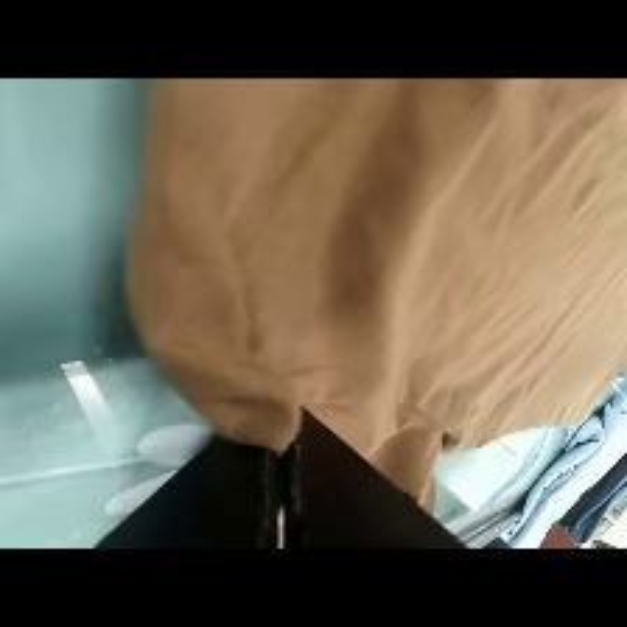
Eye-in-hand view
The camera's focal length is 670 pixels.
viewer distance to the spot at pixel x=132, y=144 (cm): 11.5
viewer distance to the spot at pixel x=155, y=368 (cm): 15.8
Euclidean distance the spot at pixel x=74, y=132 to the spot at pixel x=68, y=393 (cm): 6.0
